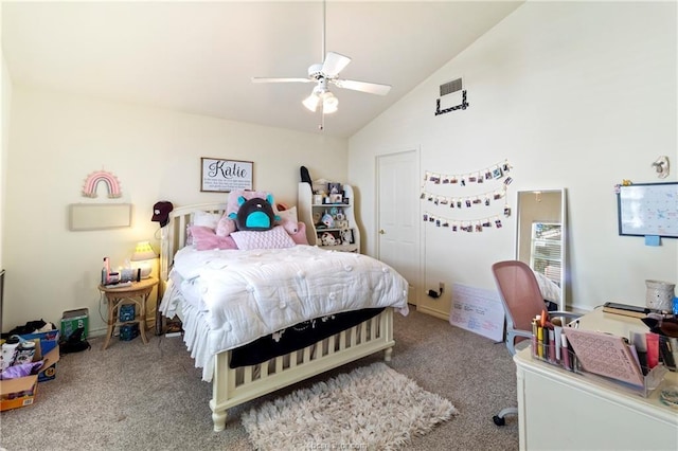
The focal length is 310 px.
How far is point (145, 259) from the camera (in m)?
3.094
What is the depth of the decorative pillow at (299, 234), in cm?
365.0
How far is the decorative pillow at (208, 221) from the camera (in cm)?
338.3
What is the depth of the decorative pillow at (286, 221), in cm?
371.3
